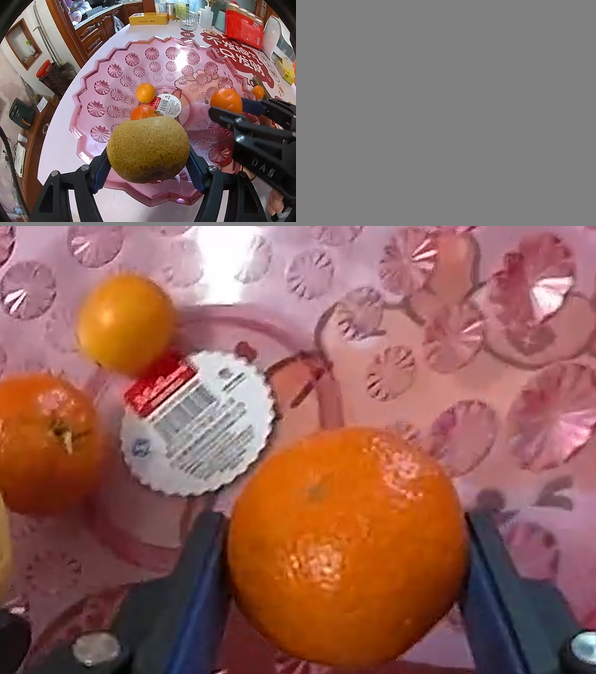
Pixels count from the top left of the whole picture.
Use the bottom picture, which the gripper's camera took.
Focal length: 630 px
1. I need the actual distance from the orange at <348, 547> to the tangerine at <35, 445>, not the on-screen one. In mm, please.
111 millimeters or so.
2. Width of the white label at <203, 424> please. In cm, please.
Close to 5.5 centimeters.
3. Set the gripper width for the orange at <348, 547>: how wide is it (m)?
I'd say 0.041 meters.
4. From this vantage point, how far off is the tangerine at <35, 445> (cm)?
16.3 centimeters, roughly.
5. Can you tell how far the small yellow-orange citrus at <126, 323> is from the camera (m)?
The small yellow-orange citrus at <126, 323> sits about 0.201 meters away.
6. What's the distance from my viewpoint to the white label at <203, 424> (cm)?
I'd say 20.4 centimeters.
